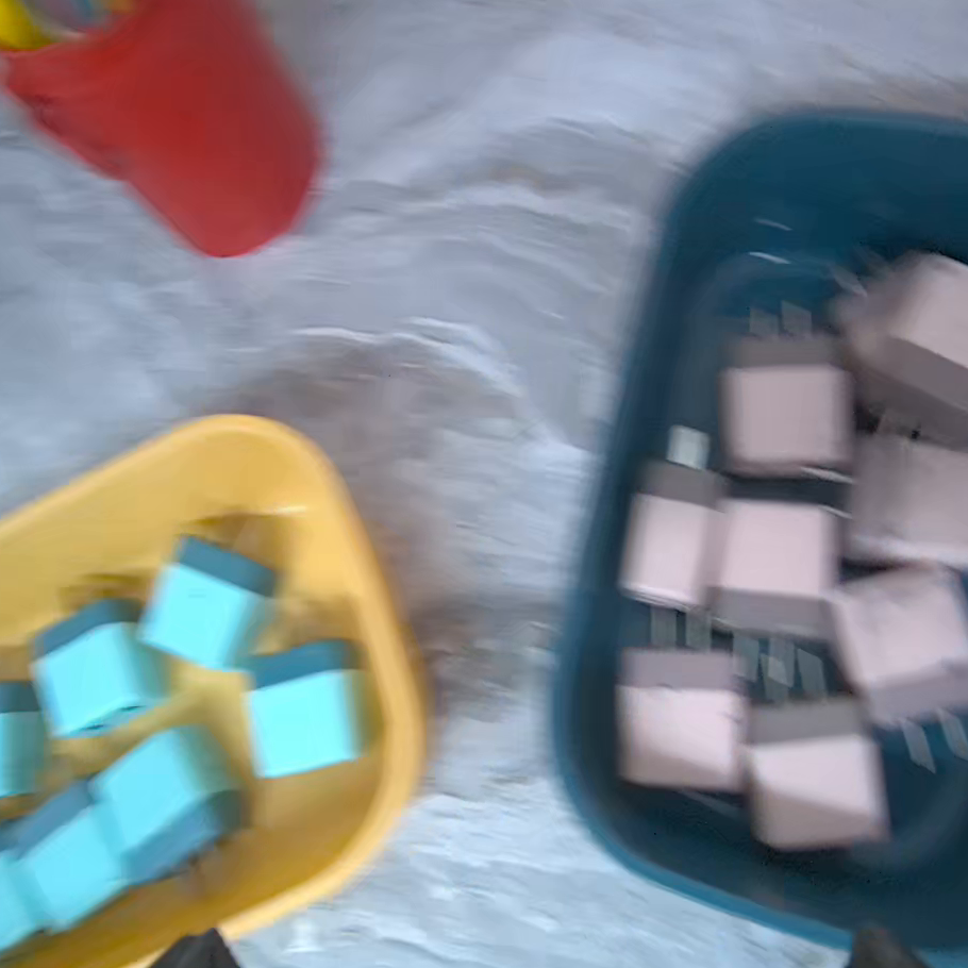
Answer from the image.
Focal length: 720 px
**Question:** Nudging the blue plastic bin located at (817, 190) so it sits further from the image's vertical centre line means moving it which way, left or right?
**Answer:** right

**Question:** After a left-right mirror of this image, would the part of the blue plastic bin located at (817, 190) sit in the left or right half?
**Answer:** left

